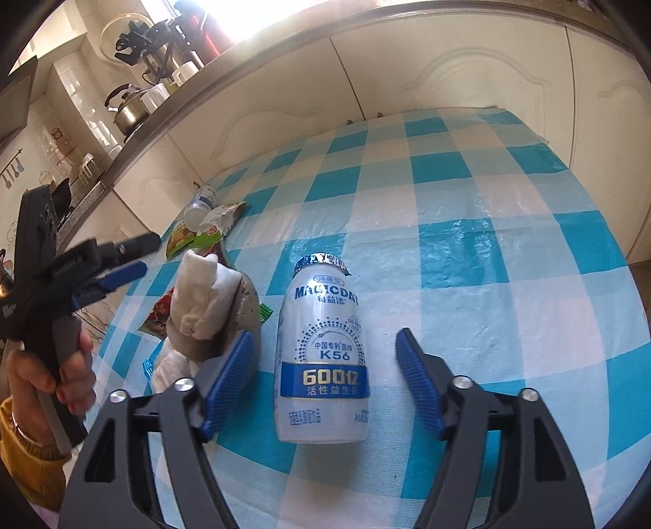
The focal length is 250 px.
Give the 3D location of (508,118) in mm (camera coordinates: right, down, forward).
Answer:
(243, -202, 223)

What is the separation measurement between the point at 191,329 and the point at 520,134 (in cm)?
36.0

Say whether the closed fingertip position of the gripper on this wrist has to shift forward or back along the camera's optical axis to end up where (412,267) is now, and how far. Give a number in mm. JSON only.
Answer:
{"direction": "forward", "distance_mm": 22}

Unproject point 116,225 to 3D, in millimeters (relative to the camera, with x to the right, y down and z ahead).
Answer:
(-724, -152, 626)

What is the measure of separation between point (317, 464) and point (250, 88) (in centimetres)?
49.0

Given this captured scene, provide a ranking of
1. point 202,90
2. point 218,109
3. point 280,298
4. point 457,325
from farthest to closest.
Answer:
1. point 218,109
2. point 202,90
3. point 280,298
4. point 457,325

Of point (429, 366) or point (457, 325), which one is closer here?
point (429, 366)

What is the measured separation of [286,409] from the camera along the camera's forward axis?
0.078 m

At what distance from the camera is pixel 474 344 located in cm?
10.6

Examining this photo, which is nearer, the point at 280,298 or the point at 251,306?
the point at 251,306

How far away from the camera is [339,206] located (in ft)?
0.732

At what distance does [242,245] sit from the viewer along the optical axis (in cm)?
24.5

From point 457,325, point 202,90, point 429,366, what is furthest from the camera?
point 202,90

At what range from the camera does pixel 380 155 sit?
26.2 cm

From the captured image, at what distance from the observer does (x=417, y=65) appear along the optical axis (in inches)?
10.20

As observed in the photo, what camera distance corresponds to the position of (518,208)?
0.470 ft

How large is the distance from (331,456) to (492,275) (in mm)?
132

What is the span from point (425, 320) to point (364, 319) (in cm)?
3.5

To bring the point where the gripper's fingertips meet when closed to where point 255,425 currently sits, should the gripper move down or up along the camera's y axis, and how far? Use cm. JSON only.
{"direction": "down", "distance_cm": 5.3}

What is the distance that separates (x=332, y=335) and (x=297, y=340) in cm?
1.3

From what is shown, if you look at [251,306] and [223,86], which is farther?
[223,86]

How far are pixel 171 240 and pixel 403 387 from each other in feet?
1.116

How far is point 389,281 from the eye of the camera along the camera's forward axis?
152 mm

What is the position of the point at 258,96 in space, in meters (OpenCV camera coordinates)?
(-0.118, -0.300, 0.347)

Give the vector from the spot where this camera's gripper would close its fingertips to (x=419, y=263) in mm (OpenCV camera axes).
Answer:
(58, -40, 22)

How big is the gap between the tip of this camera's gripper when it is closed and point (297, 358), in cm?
4.5

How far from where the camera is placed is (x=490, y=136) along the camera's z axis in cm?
21.2
